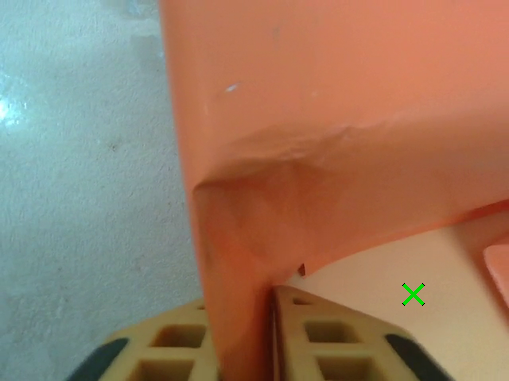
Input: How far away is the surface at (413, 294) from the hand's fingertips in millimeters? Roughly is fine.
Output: 59
